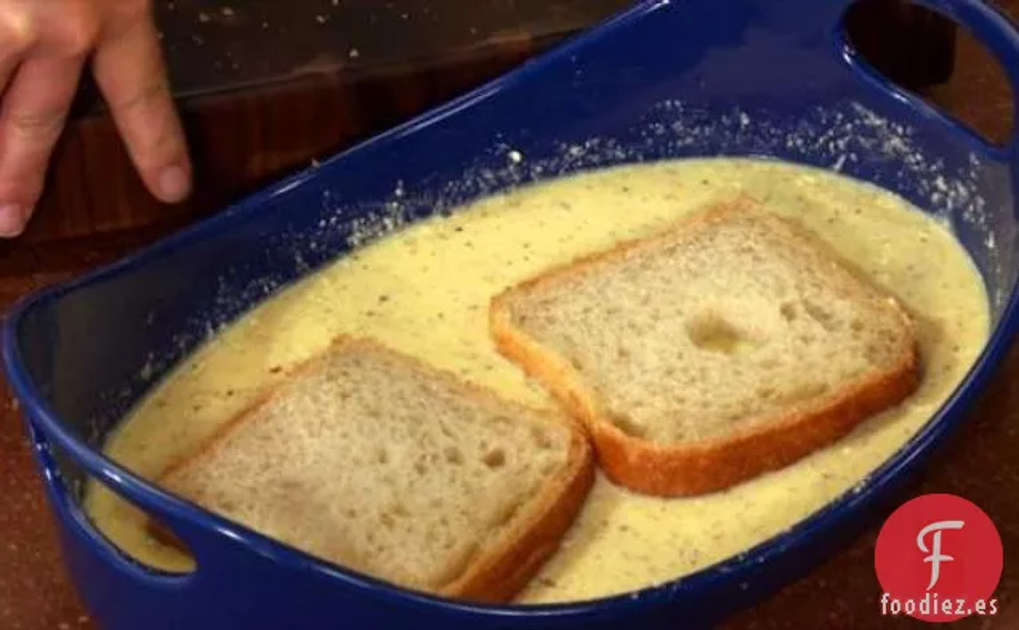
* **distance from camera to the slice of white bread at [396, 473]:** 73.4 cm
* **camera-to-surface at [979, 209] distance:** 81.1 cm
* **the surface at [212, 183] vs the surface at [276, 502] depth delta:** 12.7 cm
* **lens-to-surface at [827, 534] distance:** 66.9 cm
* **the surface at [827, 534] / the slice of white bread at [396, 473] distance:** 13.0 cm
